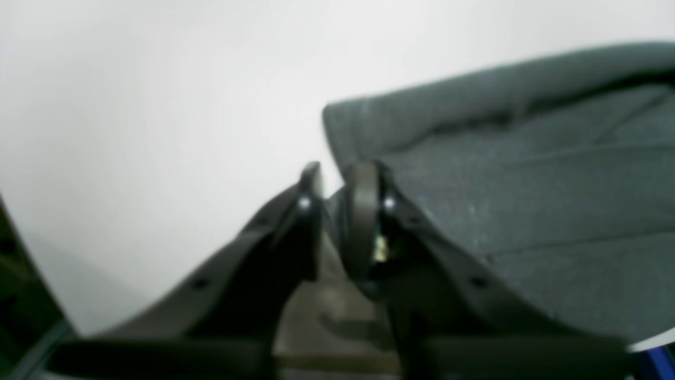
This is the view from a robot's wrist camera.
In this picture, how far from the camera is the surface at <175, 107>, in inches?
5.2 inches
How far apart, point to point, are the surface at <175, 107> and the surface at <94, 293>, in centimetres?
14.9 centimetres
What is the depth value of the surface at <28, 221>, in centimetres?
17.0 centimetres
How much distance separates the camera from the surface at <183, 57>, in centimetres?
12.3 centimetres
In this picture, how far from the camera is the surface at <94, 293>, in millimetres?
188 millimetres
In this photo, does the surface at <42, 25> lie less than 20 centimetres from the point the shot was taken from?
Yes
